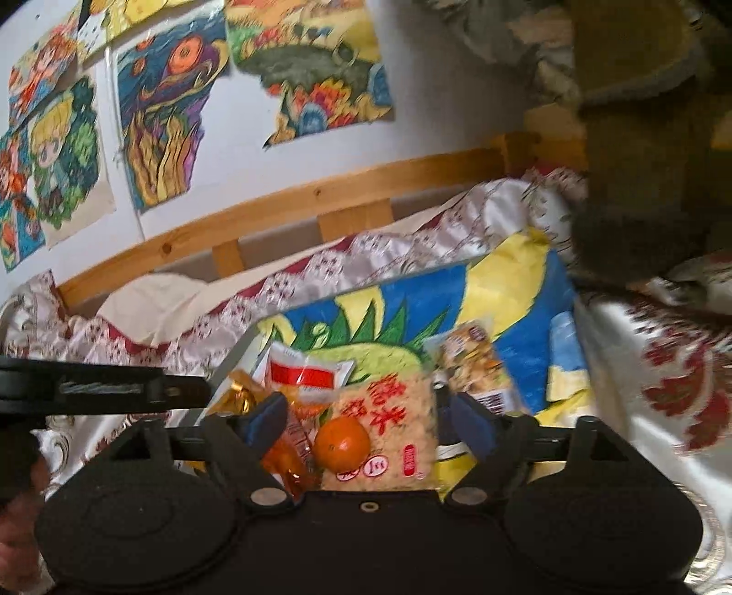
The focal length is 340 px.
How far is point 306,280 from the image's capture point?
1.471 feet

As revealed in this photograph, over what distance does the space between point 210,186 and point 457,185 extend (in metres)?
0.438

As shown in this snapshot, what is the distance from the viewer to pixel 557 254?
26.0cm

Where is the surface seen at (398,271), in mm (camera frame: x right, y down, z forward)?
(33, -54, 413)

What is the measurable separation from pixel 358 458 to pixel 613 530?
6.45 inches

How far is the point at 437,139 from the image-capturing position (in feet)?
1.797

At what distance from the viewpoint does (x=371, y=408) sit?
0.750ft

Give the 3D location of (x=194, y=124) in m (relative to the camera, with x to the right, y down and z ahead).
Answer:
(-0.326, -0.354, 0.498)

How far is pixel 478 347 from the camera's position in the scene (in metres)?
0.222

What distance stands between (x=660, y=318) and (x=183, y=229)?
638mm

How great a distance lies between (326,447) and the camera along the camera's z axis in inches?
7.51

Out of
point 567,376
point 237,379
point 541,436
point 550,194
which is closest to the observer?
point 541,436

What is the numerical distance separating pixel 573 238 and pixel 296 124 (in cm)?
50.1

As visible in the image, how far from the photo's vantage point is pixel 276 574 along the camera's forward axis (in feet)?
0.124

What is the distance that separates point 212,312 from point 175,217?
0.248 meters

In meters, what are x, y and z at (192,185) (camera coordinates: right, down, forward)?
(-0.331, -0.242, 0.541)

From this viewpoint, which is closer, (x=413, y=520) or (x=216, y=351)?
(x=413, y=520)

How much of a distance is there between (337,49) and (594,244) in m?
0.549

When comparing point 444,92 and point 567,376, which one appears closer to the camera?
point 567,376

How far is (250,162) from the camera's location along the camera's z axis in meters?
0.540

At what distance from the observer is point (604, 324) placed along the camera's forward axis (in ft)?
0.645

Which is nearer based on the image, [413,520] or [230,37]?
[413,520]

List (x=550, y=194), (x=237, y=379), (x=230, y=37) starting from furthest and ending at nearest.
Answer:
(x=230, y=37) > (x=550, y=194) > (x=237, y=379)
